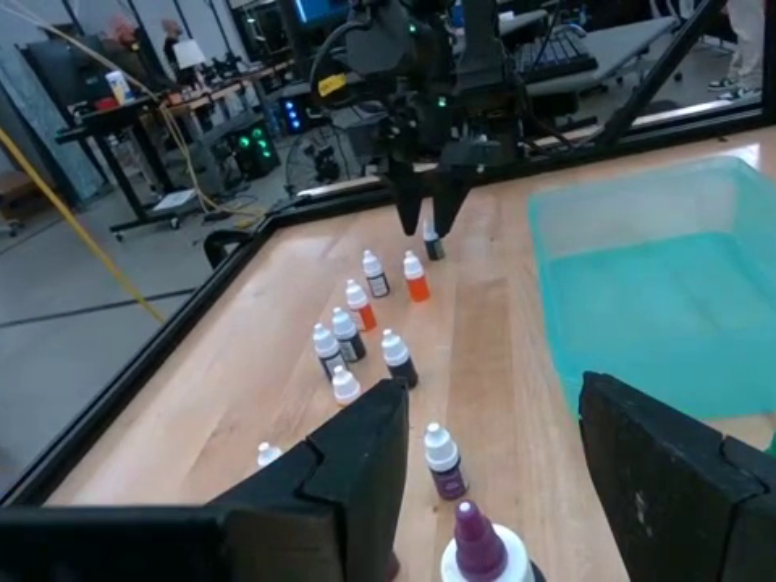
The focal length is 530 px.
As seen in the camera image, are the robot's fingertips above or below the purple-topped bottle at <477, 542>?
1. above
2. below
1
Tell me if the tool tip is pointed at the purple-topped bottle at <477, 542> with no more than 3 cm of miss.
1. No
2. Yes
1
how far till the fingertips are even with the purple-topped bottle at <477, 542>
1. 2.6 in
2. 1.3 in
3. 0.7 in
3
